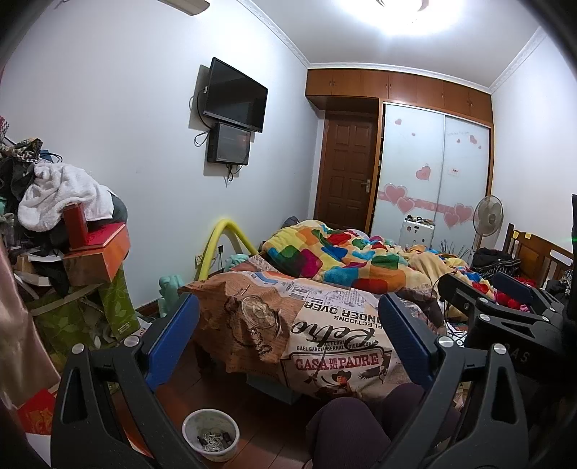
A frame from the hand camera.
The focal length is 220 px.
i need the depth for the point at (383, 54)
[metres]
Around 1.79 m.
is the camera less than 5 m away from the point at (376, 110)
Yes.
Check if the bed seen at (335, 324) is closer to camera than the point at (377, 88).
Yes.
